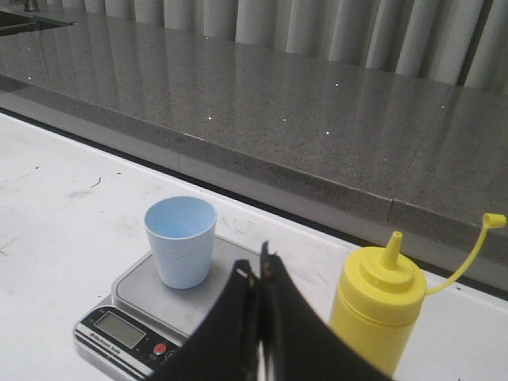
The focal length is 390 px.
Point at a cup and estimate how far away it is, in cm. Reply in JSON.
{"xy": [178, 222], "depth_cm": 43.5}
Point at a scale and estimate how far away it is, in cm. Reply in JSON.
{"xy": [132, 332], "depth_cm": 40.3}
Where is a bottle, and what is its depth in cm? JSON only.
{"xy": [382, 290], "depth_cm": 27.6}
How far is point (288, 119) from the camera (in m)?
0.72
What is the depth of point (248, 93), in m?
0.83
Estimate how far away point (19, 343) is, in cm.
40.7
